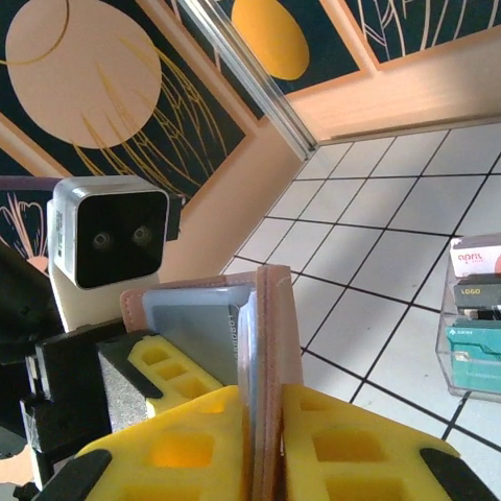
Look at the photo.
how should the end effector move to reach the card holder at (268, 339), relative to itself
0.0 in to the right; 0.8 in up; 0.1 in back
